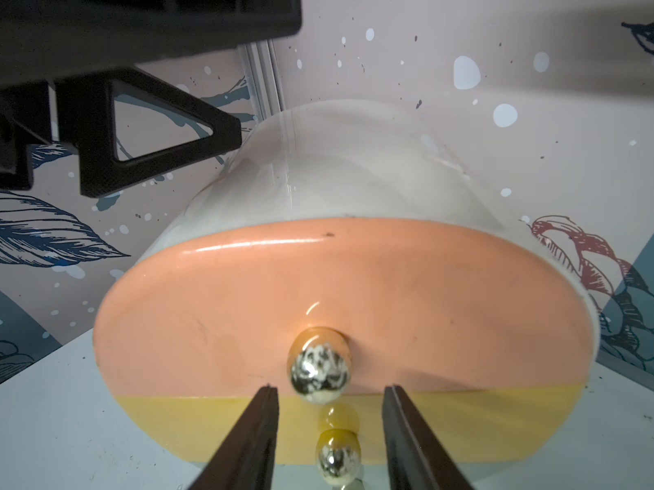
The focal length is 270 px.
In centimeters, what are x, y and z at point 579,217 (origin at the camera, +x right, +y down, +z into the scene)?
(27.0, -2.7, 29.3)

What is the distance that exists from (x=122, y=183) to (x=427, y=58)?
34.1 centimetres

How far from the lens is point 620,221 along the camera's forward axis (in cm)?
27.2

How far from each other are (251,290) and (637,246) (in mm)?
379

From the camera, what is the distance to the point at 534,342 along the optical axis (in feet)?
0.320

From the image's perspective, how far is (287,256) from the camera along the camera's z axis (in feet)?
0.266

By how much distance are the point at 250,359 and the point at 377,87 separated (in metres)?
0.384

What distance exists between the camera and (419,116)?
36.3 cm

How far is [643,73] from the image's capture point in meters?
0.221

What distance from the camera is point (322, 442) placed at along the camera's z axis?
5.20 inches

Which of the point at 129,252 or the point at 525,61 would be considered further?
the point at 129,252

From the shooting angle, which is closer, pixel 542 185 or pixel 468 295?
pixel 468 295

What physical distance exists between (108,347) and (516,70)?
0.381 meters

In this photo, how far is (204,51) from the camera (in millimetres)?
61

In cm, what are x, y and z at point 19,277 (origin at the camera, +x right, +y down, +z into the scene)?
(-42.3, 4.2, 37.8)

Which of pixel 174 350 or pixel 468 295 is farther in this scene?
pixel 174 350

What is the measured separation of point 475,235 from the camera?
0.081 meters

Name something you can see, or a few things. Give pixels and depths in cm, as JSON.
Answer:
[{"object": "peach knob", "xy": [319, 365], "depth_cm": 8.7}]
